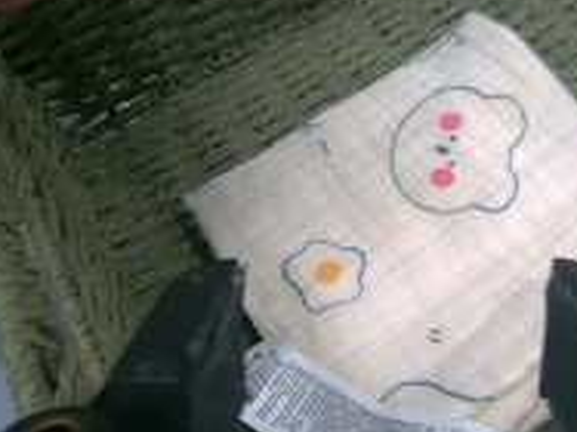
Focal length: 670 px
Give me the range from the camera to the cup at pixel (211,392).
Cup not visible.

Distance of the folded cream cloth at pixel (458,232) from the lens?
229 millimetres.

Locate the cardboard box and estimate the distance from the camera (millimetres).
Can't see any cardboard box.

